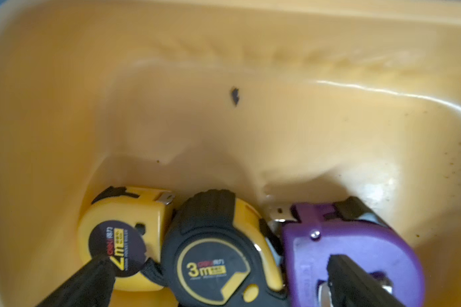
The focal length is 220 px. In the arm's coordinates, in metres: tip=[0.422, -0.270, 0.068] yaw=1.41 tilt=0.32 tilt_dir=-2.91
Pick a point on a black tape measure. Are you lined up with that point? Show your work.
Black tape measure: pixel (222, 272)
Where the gripper would land: (217, 247)
Error right in the picture: about 0.002 m
Error up in the picture: about -0.014 m
Picture right, in the arm's axes = (cos(yaw), sin(yaw)) = (cos(1.41), sin(1.41)) = (0.160, 0.987)
Picture up, in the arm's axes = (-sin(yaw), cos(yaw)) = (-0.987, 0.160)
Move = error right * picture right + error up * picture up = 0.002 * (0.160, 0.987) + (-0.014) * (-0.987, 0.160) = (0.014, 0.000) m
Goal = tip + move = (0.422, -0.270) + (0.014, 0.000) = (0.436, -0.270) m
Length of the move = sqrt(0.014^2 + 0.000^2) = 0.014 m
Lined up (within 0.02 m)? 0.014 < 0.02, so yes
